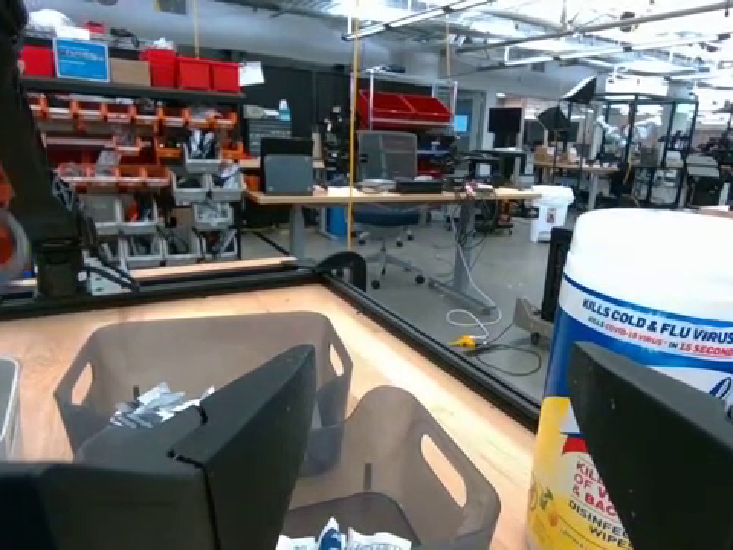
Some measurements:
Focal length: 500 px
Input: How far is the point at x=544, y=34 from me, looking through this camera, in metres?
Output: 4.75
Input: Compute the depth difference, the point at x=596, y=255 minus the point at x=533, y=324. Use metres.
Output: -2.26
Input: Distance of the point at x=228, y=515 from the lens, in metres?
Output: 0.07
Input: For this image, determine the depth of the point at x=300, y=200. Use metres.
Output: 2.20
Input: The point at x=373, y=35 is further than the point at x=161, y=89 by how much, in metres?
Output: 2.86
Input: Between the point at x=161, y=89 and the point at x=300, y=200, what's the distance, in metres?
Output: 0.72
